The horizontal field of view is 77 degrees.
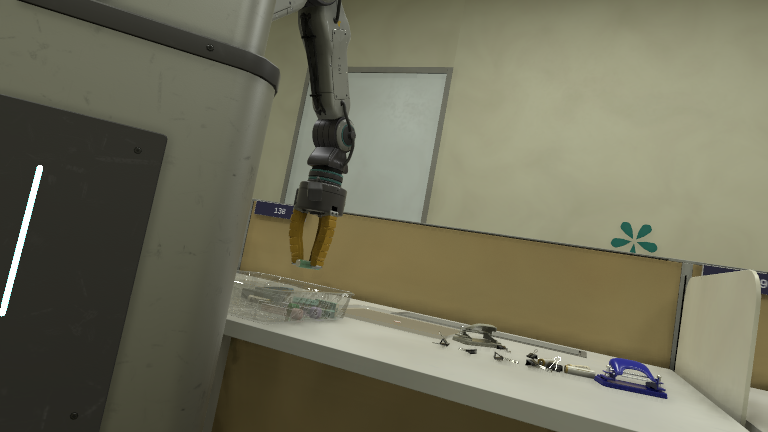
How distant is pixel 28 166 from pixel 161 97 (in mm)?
92

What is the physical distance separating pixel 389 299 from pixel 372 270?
11.2cm

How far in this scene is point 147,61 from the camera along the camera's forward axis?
0.33 m

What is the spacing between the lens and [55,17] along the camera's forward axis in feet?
1.03

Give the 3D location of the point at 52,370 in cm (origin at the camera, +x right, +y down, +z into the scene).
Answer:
(-21.1, 9.8, 30.8)

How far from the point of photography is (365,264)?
160.5cm

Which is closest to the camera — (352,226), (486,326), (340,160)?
(340,160)

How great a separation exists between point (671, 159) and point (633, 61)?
575 millimetres

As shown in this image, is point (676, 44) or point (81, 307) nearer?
point (81, 307)

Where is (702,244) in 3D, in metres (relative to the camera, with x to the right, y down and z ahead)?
(1.545, 0.138, 2.349)

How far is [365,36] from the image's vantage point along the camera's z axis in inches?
129.21

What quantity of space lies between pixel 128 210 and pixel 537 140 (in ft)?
8.70

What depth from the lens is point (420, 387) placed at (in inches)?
24.70

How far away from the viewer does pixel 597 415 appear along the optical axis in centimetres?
56.9

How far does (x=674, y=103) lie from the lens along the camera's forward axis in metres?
2.50

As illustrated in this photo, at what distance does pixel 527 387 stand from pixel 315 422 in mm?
1106

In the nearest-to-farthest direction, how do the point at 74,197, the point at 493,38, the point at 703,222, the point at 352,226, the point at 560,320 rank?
the point at 74,197, the point at 560,320, the point at 352,226, the point at 703,222, the point at 493,38

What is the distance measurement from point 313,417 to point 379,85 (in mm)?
2212

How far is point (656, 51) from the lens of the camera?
2.57 m

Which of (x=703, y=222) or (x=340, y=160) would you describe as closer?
(x=340, y=160)

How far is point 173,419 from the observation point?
1.104 ft

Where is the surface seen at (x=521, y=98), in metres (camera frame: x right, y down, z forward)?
(0.796, -0.681, 2.804)

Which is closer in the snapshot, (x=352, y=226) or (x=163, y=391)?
(x=163, y=391)
